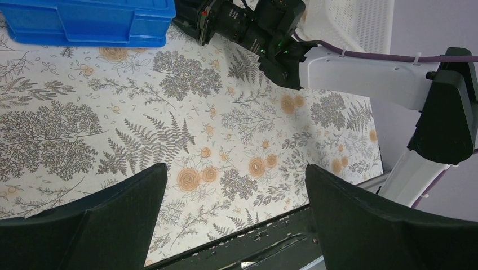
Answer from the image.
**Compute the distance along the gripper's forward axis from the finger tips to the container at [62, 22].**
21.2 centimetres along the approach axis.

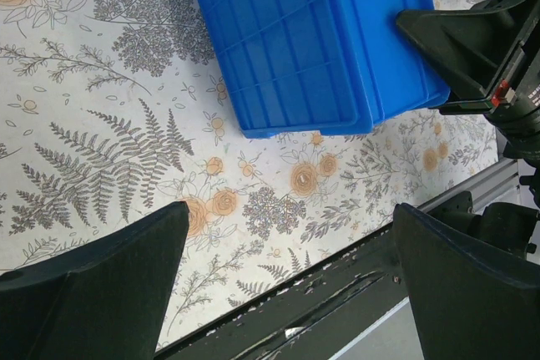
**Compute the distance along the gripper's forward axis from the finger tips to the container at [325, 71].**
11.5 centimetres along the approach axis.

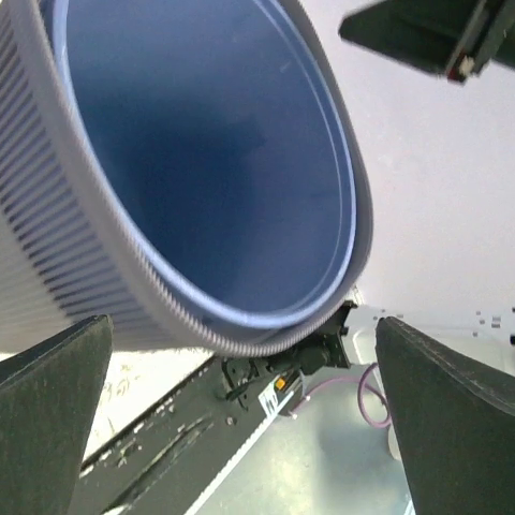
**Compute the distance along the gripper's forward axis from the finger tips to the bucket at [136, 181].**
28.8 centimetres along the approach axis.

